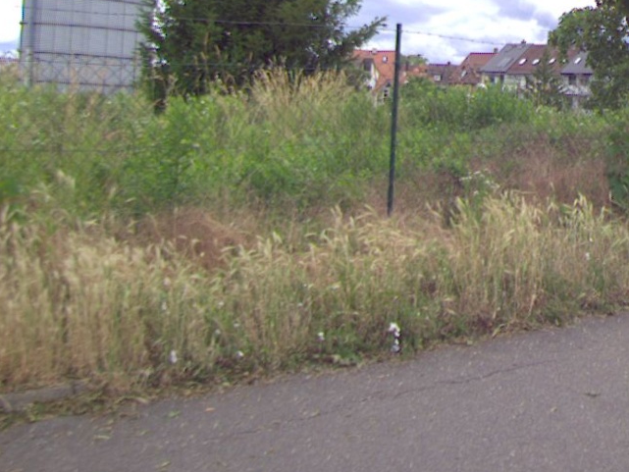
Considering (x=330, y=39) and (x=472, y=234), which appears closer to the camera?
(x=472, y=234)

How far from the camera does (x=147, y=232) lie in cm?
589

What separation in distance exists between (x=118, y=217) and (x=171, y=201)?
12.2 inches

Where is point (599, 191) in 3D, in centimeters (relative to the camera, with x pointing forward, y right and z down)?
(760, 227, -31)

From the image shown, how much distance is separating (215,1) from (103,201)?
8119 mm

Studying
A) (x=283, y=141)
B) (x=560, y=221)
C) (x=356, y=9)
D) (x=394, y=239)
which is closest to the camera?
(x=394, y=239)

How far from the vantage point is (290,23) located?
1372 centimetres

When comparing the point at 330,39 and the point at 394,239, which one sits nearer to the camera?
the point at 394,239

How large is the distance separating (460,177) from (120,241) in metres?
2.17

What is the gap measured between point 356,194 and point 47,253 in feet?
8.39

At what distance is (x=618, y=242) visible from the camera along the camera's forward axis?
21.9 ft

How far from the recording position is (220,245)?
19.4 feet

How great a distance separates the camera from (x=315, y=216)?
6.65m

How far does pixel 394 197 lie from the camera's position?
6730mm

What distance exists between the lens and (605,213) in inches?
255

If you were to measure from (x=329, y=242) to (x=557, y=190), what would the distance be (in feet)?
6.94

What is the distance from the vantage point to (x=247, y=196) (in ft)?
22.9

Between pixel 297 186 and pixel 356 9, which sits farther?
pixel 356 9

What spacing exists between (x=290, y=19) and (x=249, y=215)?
8076mm

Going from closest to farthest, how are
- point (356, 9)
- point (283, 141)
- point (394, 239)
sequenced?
point (394, 239) < point (283, 141) < point (356, 9)

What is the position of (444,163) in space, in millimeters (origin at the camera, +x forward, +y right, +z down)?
(7360, 977, -520)

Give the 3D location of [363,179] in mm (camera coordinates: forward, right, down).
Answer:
(7448, 377, -412)

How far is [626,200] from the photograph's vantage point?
298 inches
